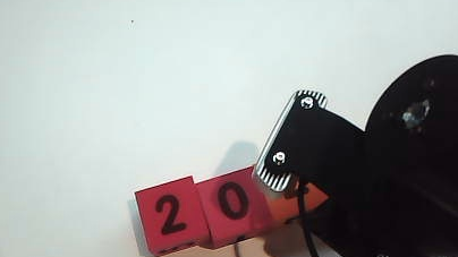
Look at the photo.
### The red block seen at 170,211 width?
2.0 in

